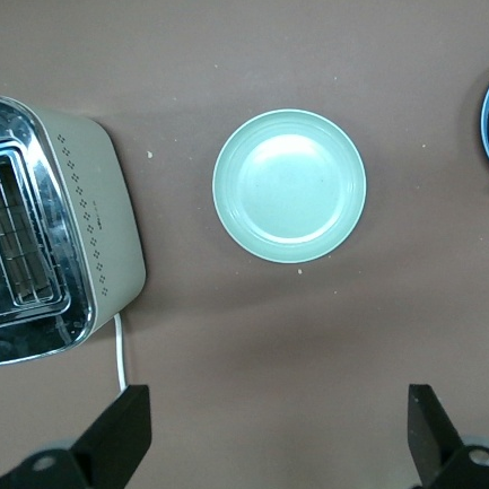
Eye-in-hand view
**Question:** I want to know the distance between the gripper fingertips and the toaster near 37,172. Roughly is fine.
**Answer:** 35 centimeters

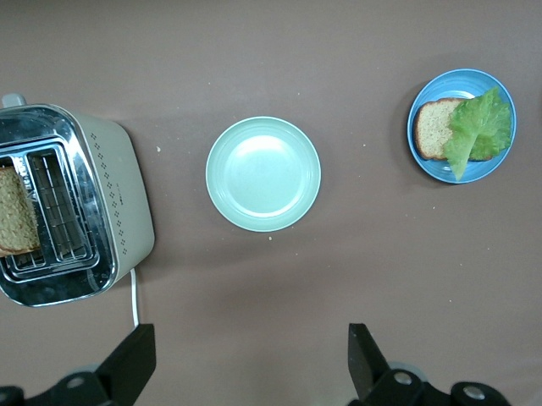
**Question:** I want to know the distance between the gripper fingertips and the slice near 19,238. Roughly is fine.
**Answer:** 38 centimeters

